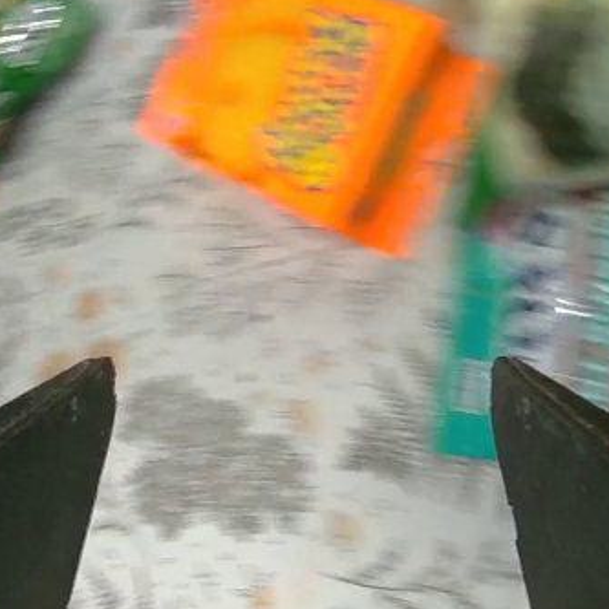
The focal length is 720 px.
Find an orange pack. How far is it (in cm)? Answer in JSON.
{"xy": [315, 92], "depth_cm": 33.3}
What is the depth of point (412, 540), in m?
0.327
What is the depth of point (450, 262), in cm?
33.4
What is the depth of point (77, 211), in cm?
46.1
